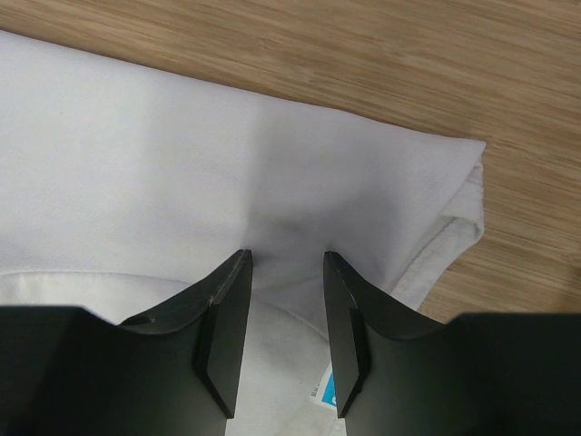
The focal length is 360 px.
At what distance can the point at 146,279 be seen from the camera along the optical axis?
0.536 feet

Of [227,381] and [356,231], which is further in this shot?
[356,231]

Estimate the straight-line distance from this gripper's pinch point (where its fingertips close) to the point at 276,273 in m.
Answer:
0.010

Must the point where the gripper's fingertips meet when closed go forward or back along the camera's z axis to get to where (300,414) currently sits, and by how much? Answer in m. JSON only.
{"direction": "forward", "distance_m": 0.020}

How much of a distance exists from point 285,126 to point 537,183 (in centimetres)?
10.4

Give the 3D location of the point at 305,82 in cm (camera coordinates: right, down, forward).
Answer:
(0.5, -5.4, 14.2)

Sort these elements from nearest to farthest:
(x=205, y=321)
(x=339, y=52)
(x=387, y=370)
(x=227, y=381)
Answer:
(x=387, y=370)
(x=205, y=321)
(x=227, y=381)
(x=339, y=52)

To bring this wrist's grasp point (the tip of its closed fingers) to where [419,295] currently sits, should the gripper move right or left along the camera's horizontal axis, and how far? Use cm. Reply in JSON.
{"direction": "right", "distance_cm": 5.8}

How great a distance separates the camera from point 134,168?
0.506 ft

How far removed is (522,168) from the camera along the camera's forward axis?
5.55 inches

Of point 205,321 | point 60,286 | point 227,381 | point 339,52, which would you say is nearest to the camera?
point 205,321

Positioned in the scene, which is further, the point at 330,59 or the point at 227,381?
the point at 330,59

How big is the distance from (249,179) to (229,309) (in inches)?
2.63

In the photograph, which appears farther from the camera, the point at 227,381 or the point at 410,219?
the point at 410,219

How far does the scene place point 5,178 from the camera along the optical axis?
0.160 m

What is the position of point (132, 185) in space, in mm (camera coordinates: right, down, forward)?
(-70, -14, 156)

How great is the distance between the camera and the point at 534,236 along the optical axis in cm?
14.5

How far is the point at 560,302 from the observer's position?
149 mm

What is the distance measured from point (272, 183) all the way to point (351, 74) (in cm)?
5.3

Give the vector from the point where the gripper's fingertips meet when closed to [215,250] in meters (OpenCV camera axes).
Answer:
(-0.031, -0.003, 0.009)

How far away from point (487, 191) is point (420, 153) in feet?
0.106

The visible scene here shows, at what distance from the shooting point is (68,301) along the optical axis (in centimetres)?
16.9

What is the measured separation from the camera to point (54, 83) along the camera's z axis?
0.494 ft

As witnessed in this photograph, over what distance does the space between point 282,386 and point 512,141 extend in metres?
0.146

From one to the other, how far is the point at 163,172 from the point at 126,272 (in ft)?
0.167

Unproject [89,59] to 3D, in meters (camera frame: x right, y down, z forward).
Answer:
(-0.085, -0.066, 0.147)

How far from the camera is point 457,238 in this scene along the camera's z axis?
5.73 inches
